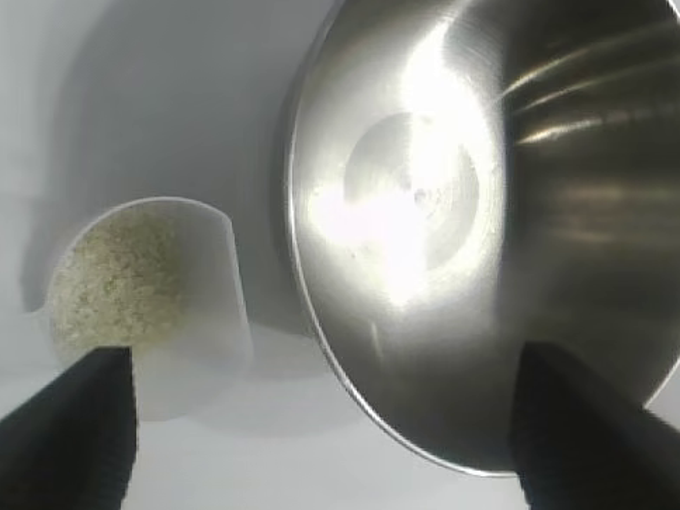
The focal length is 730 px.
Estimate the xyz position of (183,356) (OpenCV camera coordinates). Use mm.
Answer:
(-70, 45, 325)

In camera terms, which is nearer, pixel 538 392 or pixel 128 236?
pixel 538 392

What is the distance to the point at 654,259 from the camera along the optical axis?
33.0 centimetres

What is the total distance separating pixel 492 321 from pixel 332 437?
3.86 inches

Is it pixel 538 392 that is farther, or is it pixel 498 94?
pixel 498 94

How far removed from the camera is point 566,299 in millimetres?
351

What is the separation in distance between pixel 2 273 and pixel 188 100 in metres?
0.105

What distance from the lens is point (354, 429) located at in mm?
370

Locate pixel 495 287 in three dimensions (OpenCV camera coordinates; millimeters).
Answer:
(78, 16, 367)

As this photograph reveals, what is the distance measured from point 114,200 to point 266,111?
0.081m

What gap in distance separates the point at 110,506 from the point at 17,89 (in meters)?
0.223

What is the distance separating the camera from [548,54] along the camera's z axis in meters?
0.334

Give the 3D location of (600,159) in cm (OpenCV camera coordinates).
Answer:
(12.3, -4.5, 34.4)

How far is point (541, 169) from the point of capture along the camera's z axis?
36.3 centimetres

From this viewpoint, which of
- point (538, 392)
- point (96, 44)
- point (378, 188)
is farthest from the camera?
point (378, 188)

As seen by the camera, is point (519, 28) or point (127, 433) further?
point (519, 28)

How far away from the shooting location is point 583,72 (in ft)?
1.090

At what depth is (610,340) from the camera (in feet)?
1.092

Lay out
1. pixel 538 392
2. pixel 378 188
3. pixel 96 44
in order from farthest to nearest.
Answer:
pixel 378 188 > pixel 96 44 > pixel 538 392

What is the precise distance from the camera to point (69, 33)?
29.4 cm

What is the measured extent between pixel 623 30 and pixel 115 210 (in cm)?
22.6

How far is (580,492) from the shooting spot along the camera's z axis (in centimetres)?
10.0

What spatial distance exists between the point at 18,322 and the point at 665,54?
288 millimetres
